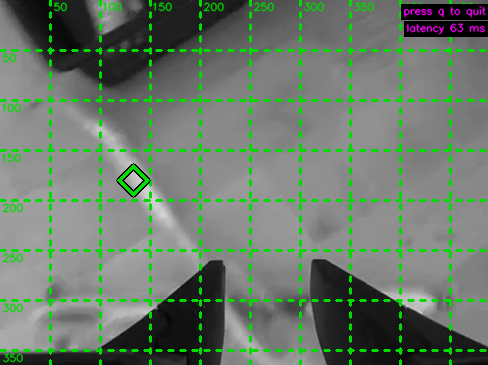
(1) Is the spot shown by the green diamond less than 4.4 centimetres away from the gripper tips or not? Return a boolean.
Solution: false
